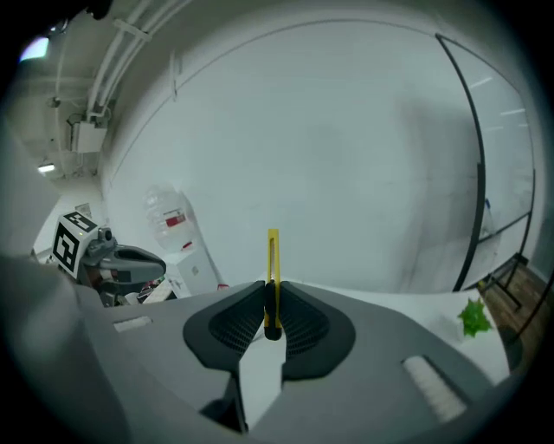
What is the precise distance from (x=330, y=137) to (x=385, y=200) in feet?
1.340

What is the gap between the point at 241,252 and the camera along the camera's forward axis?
871 millimetres

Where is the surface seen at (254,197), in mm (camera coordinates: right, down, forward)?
(-125, -127, 727)

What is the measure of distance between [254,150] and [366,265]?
0.903 m

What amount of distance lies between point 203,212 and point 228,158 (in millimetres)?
425

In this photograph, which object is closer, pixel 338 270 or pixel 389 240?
pixel 389 240

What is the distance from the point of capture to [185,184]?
2.775 ft

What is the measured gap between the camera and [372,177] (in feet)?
1.718

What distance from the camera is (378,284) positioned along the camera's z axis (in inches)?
25.75

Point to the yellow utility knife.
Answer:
(273,261)

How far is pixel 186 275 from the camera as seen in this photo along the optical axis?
757mm

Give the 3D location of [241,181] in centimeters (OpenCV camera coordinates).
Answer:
(-20.0, -21.8, 72.0)

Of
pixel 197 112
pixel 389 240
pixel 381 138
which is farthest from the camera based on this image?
pixel 197 112

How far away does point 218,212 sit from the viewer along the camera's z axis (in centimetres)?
82.9

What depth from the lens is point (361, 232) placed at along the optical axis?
613 mm

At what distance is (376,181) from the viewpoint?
52.4cm

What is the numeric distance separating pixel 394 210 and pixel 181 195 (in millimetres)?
1356

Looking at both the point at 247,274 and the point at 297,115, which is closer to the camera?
the point at 297,115
